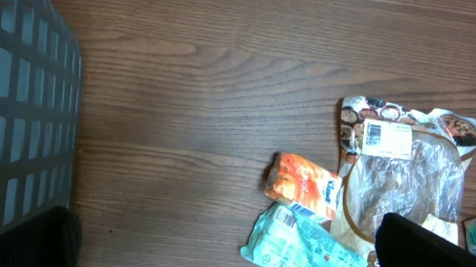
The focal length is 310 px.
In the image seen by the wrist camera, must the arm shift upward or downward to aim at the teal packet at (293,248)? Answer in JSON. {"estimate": "down"}
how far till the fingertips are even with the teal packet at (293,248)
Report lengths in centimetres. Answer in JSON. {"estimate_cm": 16.8}
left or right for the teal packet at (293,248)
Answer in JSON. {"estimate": "right"}
